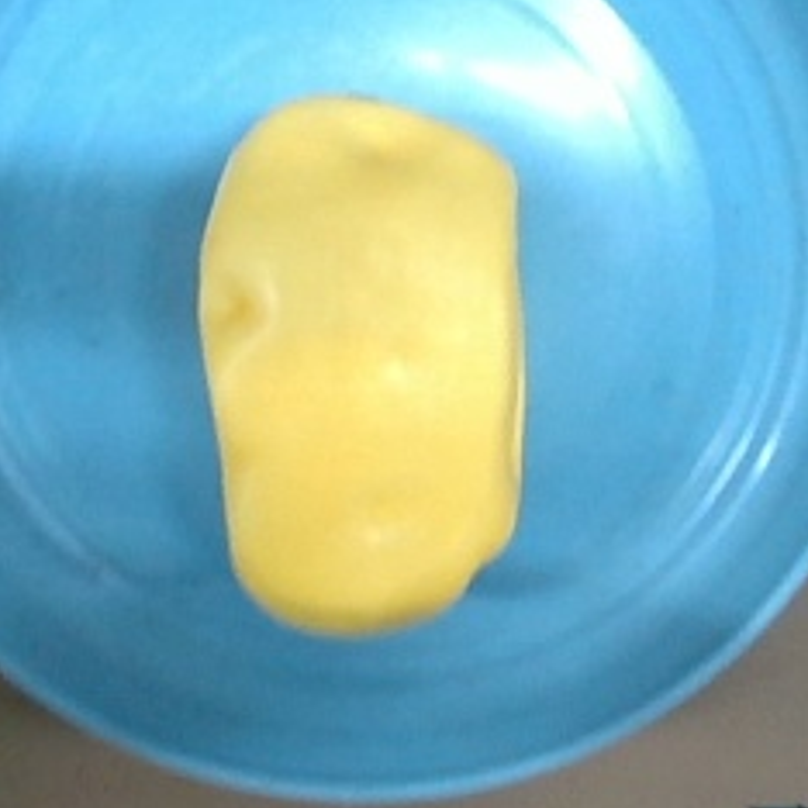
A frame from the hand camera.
the potato at (360, 364) grip opening	2.0 in
the potato at (360, 364) actual length	3.5 in
the potato at (360, 364) depth (from camera)	8.2 in
